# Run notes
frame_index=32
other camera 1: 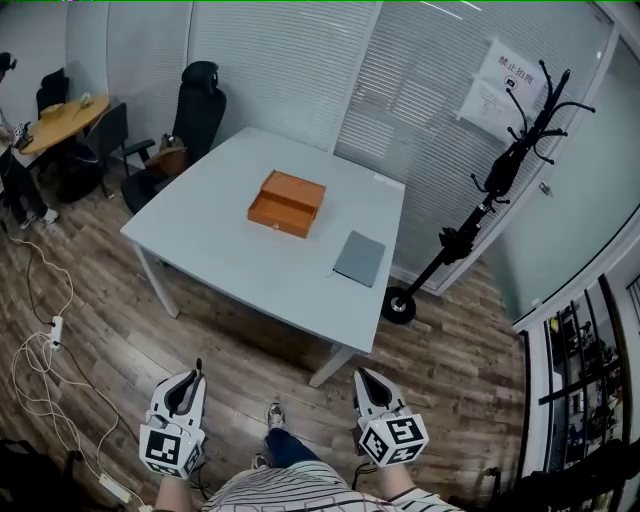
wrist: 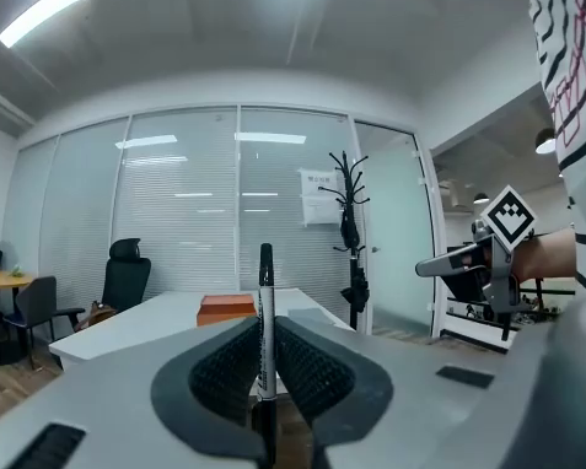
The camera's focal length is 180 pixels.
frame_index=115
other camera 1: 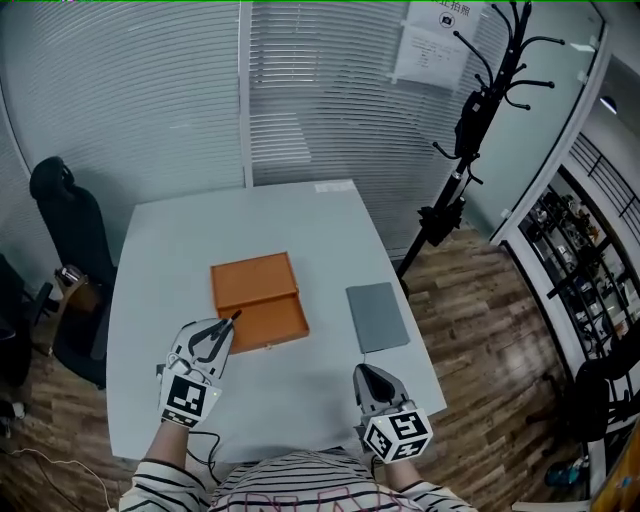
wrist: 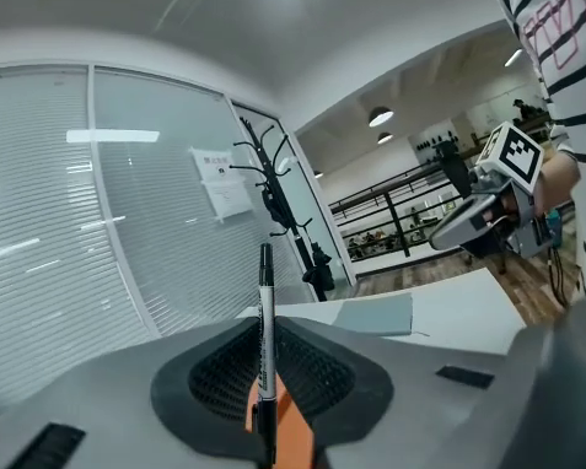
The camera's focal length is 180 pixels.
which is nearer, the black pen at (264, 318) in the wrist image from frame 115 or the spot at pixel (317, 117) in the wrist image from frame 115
the black pen at (264, 318) in the wrist image from frame 115
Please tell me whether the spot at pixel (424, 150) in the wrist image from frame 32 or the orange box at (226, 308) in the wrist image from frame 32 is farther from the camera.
the spot at pixel (424, 150) in the wrist image from frame 32
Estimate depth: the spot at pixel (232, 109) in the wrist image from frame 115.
1.38 m
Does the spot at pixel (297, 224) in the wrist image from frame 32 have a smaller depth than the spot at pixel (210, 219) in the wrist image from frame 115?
no
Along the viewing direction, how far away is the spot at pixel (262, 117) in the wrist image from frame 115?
1.94 m
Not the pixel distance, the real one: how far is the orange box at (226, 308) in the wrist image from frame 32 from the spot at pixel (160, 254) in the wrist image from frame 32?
0.87 m
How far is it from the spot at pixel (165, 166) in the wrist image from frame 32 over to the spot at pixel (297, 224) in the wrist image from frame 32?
1.22 m
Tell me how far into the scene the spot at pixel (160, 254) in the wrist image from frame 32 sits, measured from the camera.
1.22 m
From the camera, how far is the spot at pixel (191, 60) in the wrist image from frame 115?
1.15 m
